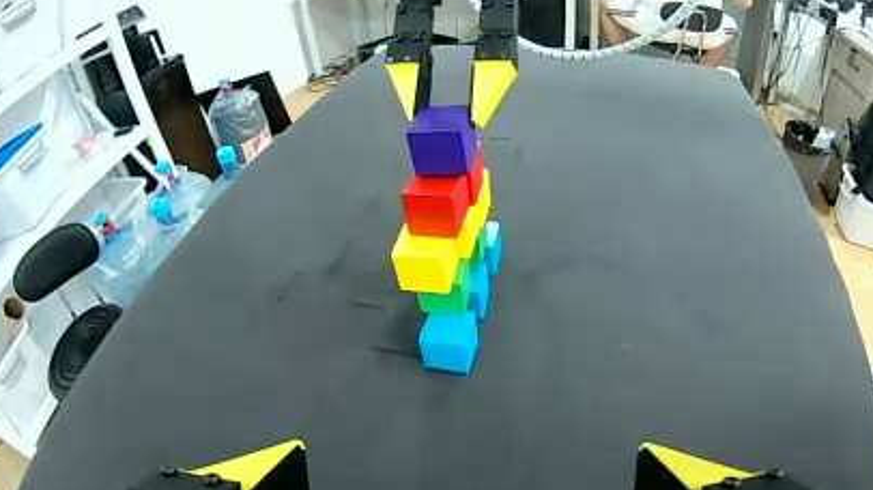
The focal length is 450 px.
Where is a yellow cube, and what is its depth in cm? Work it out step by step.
Location: (422, 258)
Edge pixels: (393, 255), (455, 272)
Size in pixels = √((455 − 393)² + (272 − 255)²) = 64 px
Actual size ≈ 3.7 cm
Depth = focal length × actual size ÷ size in pixels = 450 × 3.7 ÷ 64 = 26.0 cm
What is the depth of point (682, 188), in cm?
42.5
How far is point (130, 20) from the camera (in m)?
1.314
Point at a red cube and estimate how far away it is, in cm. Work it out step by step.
Location: (437, 200)
Edge pixels: (436, 176), (439, 238)
Size in pixels = √((439 − 436)² + (238 − 176)²) = 62 px
Actual size ≈ 3.5 cm
Depth = focal length × actual size ÷ size in pixels = 450 × 3.5 ÷ 62 = 25.4 cm
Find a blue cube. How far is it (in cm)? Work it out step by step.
Location: (446, 334)
Edge pixels: (420, 341), (476, 341)
Size in pixels = 476 − 420 = 56 px
Actual size ≈ 3.5 cm
Depth = focal length × actual size ÷ size in pixels = 450 × 3.5 ÷ 56 = 28.1 cm
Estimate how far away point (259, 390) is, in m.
0.298
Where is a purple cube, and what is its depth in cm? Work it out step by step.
Location: (441, 136)
Edge pixels: (409, 140), (476, 140)
Size in pixels = 476 − 409 = 67 px
Actual size ≈ 3.6 cm
Depth = focal length × actual size ÷ size in pixels = 450 × 3.6 ÷ 67 = 24.2 cm
